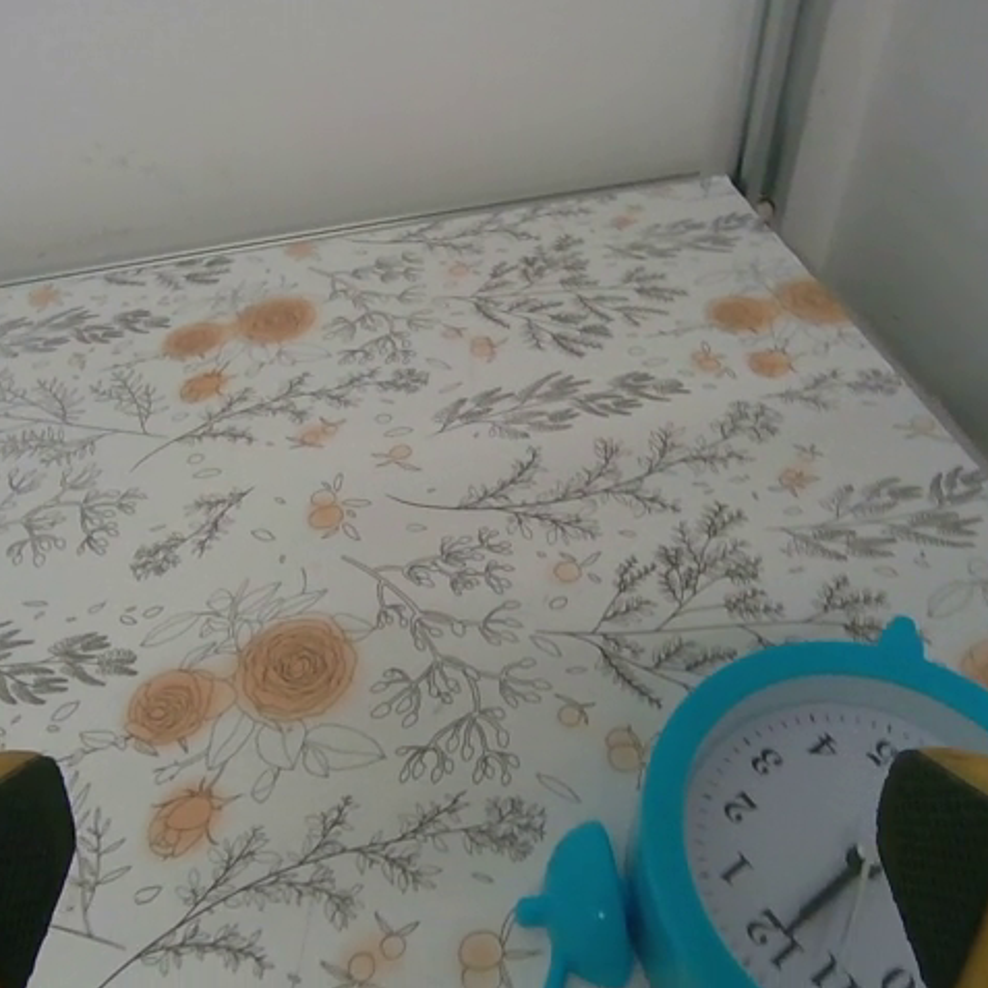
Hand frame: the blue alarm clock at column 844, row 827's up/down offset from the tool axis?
down: 84 millimetres
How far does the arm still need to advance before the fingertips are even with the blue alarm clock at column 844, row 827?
~69 millimetres
